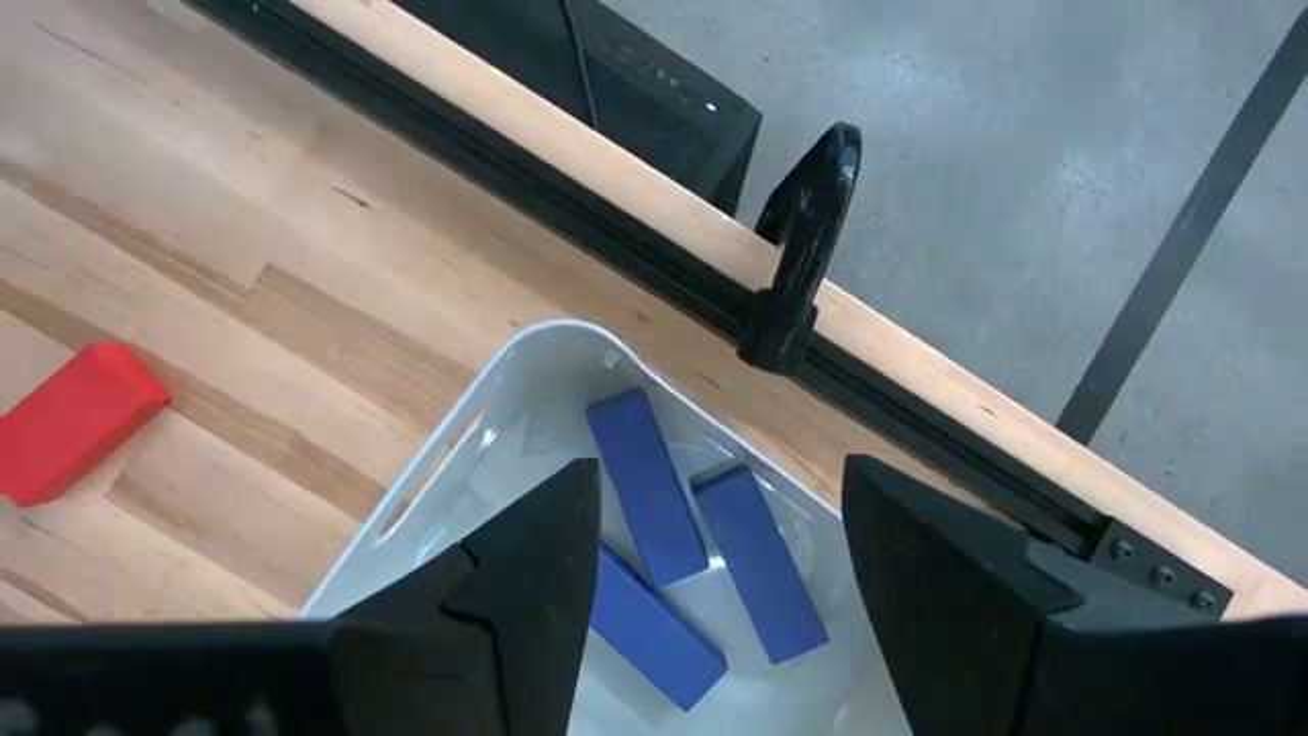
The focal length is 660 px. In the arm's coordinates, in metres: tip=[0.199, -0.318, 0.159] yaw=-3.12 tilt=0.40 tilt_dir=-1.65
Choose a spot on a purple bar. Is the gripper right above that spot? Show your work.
Purple bar: pixel (769, 589)
Going straight down, the gripper lands at: (675, 431)
Offset right in the picture: about 0.037 m
Offset up in the picture: about -0.063 m
Picture right, in the arm's axes = (cos(yaw), sin(yaw)) = (cos(-3.12), sin(-3.12)) = (-1.000, -0.022)
Picture up, in the arm's axes = (-sin(yaw), cos(yaw)) = (0.022, -1.000)
Move = offset right * picture right + offset up * picture up = 0.037 * (-1.000, -0.022) + (-0.063) * (0.022, -1.000) = (-0.038, 0.062) m
New position = tip + move = (0.199, -0.318) + (-0.038, 0.062) = (0.161, -0.256) m
Distance to move = sqrt((-0.038)^2 + 0.062^2) = 0.073 m
Lined up (within 0.02 m)? 0.073 >= 0.02, so no
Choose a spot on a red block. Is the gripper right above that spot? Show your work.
Red block: pixel (97, 399)
Going straight down, the gripper lands at: (675, 431)
Offset right in the picture: about -0.222 m
Offset up in the picture: about 0.013 m
Picture right, in the arm's axes = (cos(yaw), sin(yaw)) = (cos(-3.12), sin(-3.12)) = (-1.000, -0.022)
Picture up, in the arm's axes = (-sin(yaw), cos(yaw)) = (0.022, -1.000)
Move = offset right * picture right + offset up * picture up = -0.222 * (-1.000, -0.022) + 0.013 * (0.022, -1.000) = (0.222, -0.008) m
New position = tip + move = (0.199, -0.318) + (0.222, -0.008) = (0.421, -0.326) m
Distance to move = sqrt(0.222^2 + (-0.008)^2) = 0.222 m
Lined up (within 0.02 m)? 0.222 >= 0.02, so no
